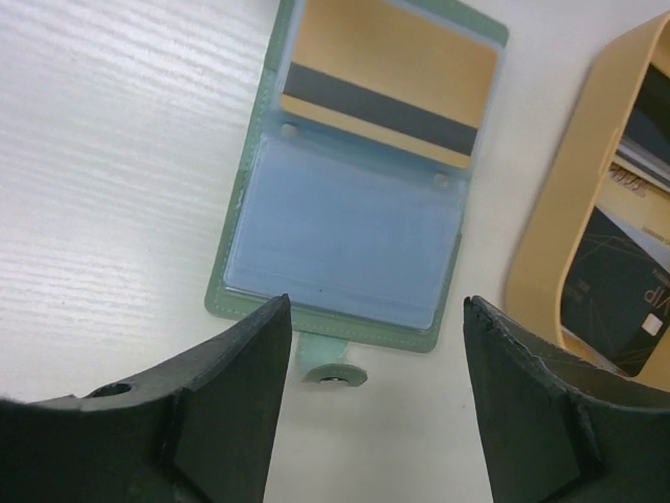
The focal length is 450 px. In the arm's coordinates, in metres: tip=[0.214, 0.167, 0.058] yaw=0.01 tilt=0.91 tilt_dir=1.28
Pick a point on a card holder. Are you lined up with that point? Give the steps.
Card holder: at (341, 238)
Going straight down, the gripper lands at: (336, 288)
Error right in the image ≈ 0.001 m
Error up in the image ≈ 0.022 m
Image right, in the arm's axes = (cos(yaw), sin(yaw)) = (cos(0.01), sin(0.01)) = (1.000, 0.010)
Image up, in the arm's axes = (-sin(yaw), cos(yaw)) = (-0.010, 1.000)
Move = error right × image right + error up × image up = 0.001 × (1.000, 0.010) + 0.022 × (-0.010, 1.000) = (0.001, 0.022) m
Goal = tip + move = (0.214, 0.167) + (0.001, 0.022) = (0.215, 0.189) m
Distance to move = √(0.001² + 0.022²) = 0.022 m
Lined up (within 0.02 m)? 0.022 ≥ 0.02, so no
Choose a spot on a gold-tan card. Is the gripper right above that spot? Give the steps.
Gold-tan card: at (391, 75)
Going straight down, the gripper lands at: (336, 288)
Error right in the image ≈ 0.020 m
Error up in the image ≈ 0.089 m
Image right, in the arm's axes = (cos(yaw), sin(yaw)) = (cos(0.01), sin(0.01)) = (1.000, 0.010)
Image up, in the arm's axes = (-sin(yaw), cos(yaw)) = (-0.010, 1.000)
Move = error right × image right + error up × image up = 0.020 × (1.000, 0.010) + 0.089 × (-0.010, 1.000) = (0.019, 0.089) m
Goal = tip + move = (0.214, 0.167) + (0.019, 0.089) = (0.233, 0.256) m
Distance to move = √(0.019² + 0.089²) = 0.091 m
Lined up (within 0.02 m)? 0.091 ≥ 0.02, so no
